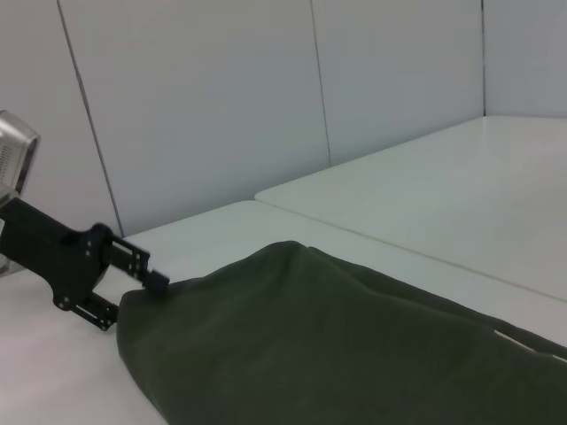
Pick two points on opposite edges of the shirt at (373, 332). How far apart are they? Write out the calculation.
Actual span ~ 33.6 cm
Edge pixels: (117, 332), (532, 332)
Span in the image = 532 - 117 = 415 px
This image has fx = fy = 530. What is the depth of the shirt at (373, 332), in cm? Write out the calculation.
Depth = focal length * actual span / span in the image = 530 * 33.6 / 415 = 42.9 cm
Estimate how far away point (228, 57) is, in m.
0.817
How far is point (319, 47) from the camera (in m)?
0.892
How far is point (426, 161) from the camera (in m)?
0.895
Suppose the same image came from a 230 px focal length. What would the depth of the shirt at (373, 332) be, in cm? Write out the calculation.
Depth = focal length * actual span / span in the image = 230 * 33.6 / 415 = 18.6 cm
